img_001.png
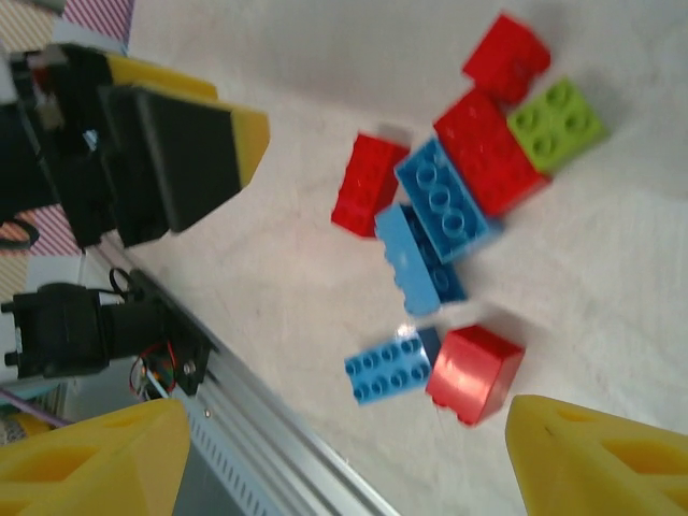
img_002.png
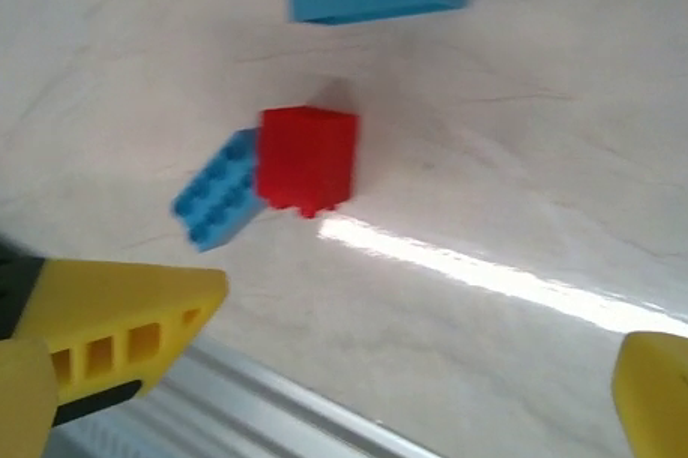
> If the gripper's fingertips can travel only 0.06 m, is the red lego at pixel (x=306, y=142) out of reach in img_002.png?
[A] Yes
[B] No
A
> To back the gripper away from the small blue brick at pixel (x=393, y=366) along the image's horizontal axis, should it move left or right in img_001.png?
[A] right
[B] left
B
